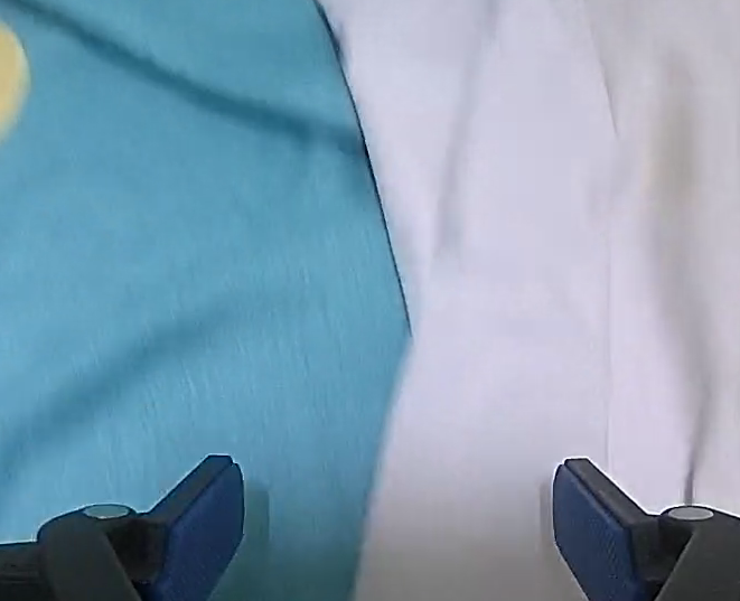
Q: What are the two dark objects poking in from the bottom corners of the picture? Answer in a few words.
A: The gripper's fingers
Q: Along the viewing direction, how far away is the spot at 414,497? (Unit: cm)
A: about 20.1 centimetres
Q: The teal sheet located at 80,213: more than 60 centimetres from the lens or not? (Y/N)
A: N
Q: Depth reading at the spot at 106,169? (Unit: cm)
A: about 24.4 centimetres
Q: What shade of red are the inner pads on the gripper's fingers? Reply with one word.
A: Blue
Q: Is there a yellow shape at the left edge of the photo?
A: Yes, a rounded yellow shape is partly visible at the left edge.
